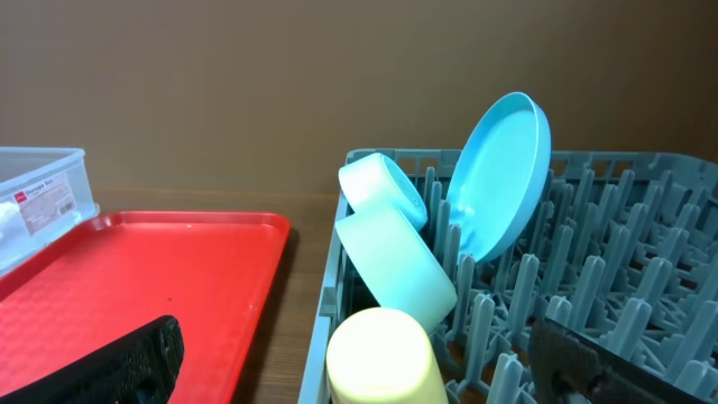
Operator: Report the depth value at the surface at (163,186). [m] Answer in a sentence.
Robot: In this image, the depth of the surface at (163,186) is roughly 0.656 metres.
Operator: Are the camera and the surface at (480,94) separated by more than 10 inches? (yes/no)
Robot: yes
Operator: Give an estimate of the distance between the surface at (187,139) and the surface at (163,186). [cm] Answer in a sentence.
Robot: The distance separating the surface at (187,139) and the surface at (163,186) is roughly 10.9 centimetres.
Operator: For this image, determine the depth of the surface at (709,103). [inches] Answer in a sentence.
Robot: In camera coordinates, the surface at (709,103) has a depth of 20.9 inches.
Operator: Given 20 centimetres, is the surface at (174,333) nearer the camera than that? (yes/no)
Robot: yes
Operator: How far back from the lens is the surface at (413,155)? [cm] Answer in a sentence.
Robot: From where the picture was taken, the surface at (413,155) is about 53.3 centimetres away.
